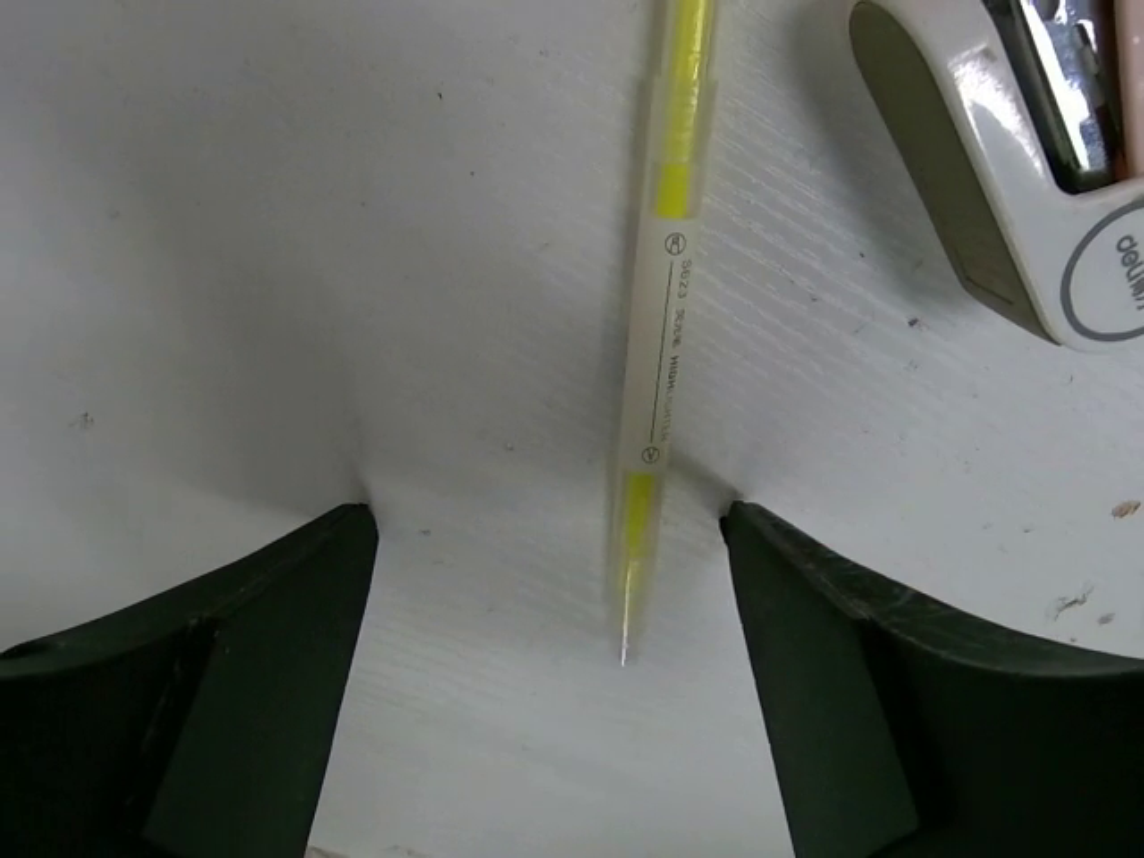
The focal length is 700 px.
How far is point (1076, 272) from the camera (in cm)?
9.9
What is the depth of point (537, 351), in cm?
13.2
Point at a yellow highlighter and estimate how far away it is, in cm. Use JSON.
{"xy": [685, 90], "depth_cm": 11.0}
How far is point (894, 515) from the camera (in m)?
0.151
